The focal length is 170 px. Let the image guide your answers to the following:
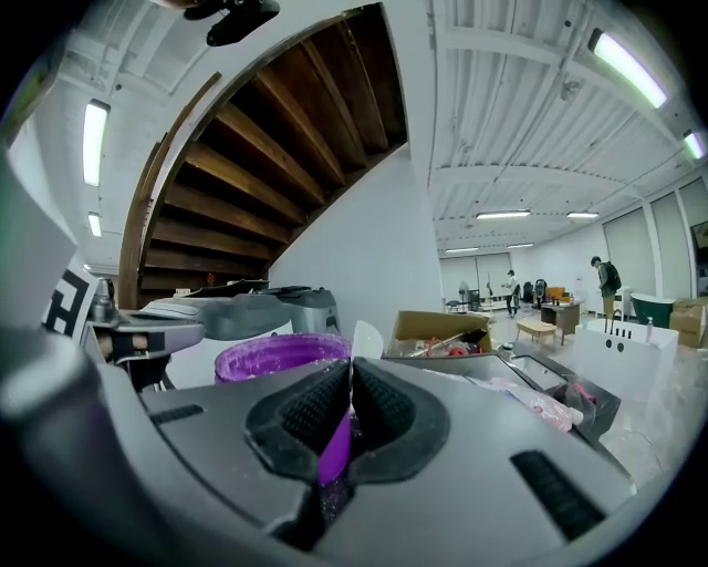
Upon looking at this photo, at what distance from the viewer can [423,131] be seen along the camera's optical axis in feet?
3.568

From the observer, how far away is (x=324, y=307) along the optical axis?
44.95 inches

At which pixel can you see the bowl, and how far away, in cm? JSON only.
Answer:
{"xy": [282, 357], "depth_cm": 24.9}

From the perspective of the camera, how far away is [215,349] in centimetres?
34.3

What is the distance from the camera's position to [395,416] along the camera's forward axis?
6.5 centimetres

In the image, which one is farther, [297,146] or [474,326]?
[297,146]

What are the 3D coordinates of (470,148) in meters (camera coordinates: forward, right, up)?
(1.418, 1.375, 1.517)

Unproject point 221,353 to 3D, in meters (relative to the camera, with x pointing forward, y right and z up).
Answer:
(0.164, -0.162, -0.093)

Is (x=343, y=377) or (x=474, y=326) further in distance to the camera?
(x=474, y=326)

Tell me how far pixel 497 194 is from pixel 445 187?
109.1 cm

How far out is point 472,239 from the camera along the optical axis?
3.583 m

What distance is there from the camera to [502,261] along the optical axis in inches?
148.60

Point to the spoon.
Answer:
(367, 338)

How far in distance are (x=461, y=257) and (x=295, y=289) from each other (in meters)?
4.516

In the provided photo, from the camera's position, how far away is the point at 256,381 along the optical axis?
6.7 centimetres

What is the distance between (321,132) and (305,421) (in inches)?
58.34

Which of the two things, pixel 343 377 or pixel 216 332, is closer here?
pixel 343 377

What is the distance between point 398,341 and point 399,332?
0.219ft

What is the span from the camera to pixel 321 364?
0.310 feet
